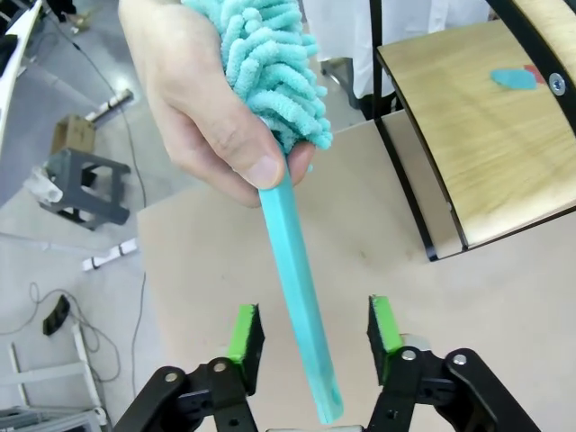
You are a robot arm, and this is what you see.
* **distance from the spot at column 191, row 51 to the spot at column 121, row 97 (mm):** 2099
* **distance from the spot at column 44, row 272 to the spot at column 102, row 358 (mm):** 753
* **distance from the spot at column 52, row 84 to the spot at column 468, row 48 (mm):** 2091
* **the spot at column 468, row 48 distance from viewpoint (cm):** 25
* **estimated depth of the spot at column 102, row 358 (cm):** 145
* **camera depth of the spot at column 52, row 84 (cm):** 144
